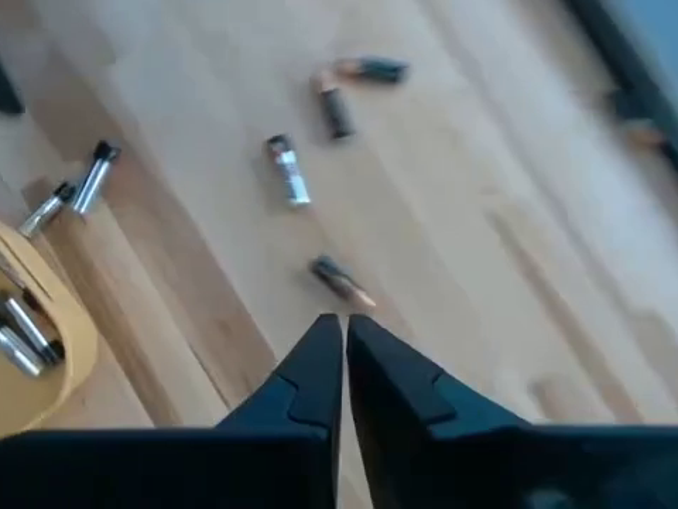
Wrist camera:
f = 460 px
**Question:** Depth-wise, which is further back, the surface at (x=425, y=398) or the surface at (x=28, y=82)? Tell me briefly.
**Answer:** Farther: the surface at (x=28, y=82)

**Question:** How far does the surface at (x=507, y=362) lie from the point of view of this shot (cm)? Tell me briefly.
**Answer:** 32.4 centimeters, roughly.

**Question:** Is the surface at (x=308, y=461) nearer than 2 centimeters to the camera or not? Reply YES or NO.
**Answer:** NO

**Question:** I want to know how far the surface at (x=399, y=40) is from the camera. Give it in cm. Tell me briefly.
**Answer:** Maybe 33.8 centimeters.

**Question:** How far is it from the surface at (x=284, y=157) over to the surface at (x=425, y=398) (cm)? Tell me briefly.
**Answer:** 26.4 centimeters or so.

**Question:** Not the pixel distance, the real one: how far is the surface at (x=399, y=40) from the surface at (x=507, y=362) (cm)? Tell me briefly.
**Answer:** About 24.1 centimeters apart.

